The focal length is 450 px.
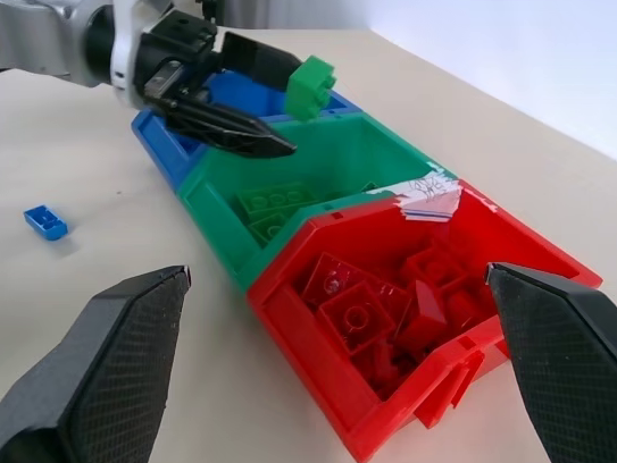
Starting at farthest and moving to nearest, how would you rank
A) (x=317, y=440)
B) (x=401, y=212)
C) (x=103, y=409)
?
(x=401, y=212) → (x=317, y=440) → (x=103, y=409)

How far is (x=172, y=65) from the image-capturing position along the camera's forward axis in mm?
265

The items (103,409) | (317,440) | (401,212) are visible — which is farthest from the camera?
(401,212)

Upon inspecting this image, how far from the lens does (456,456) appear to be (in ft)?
0.791

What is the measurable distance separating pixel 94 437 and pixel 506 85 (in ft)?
2.660

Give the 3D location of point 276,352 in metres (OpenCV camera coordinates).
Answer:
(-0.019, 0.074, 0.278)

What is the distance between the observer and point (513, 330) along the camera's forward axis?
0.297ft

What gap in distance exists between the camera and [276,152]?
26.8cm

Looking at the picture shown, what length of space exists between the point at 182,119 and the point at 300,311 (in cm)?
12.8

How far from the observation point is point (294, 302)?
0.257 meters

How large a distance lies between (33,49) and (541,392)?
309mm

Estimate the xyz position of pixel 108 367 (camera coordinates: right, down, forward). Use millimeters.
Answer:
(-28, 19, 64)

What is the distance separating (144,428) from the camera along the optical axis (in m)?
0.076

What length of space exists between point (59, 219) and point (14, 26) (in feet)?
0.415

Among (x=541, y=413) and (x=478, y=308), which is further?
(x=478, y=308)

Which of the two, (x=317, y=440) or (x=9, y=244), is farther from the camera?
(x=9, y=244)

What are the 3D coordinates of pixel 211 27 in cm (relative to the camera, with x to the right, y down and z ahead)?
(-6.2, -13.1, 29.4)

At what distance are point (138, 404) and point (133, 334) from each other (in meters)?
0.012

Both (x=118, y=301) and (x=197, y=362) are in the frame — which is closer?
(x=118, y=301)

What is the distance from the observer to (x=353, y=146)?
40.0 centimetres

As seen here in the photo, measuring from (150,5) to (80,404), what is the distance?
0.260 meters

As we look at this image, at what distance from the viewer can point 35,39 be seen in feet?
0.869

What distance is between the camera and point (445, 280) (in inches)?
11.81
